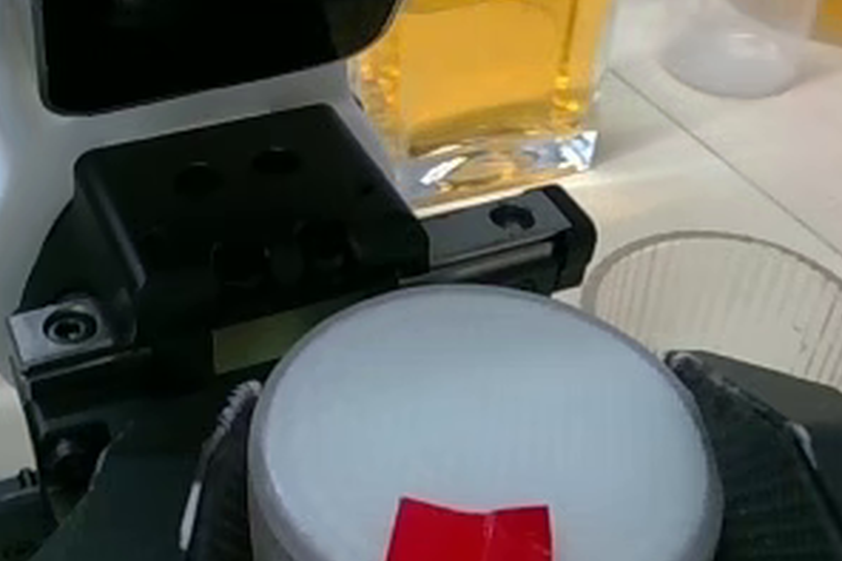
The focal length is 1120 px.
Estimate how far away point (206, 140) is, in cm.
13.5
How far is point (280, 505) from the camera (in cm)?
8.0
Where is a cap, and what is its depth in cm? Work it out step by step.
Location: (485, 491)
Edges: (254, 535), (715, 535)
Apparent span = 715 - 254 = 461 px
Physical span ≈ 3.3 cm
Distance from the camera = focal length * physical span / apparent span = 1120 * 3.3 / 461 = 8.0 cm
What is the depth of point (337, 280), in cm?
12.7
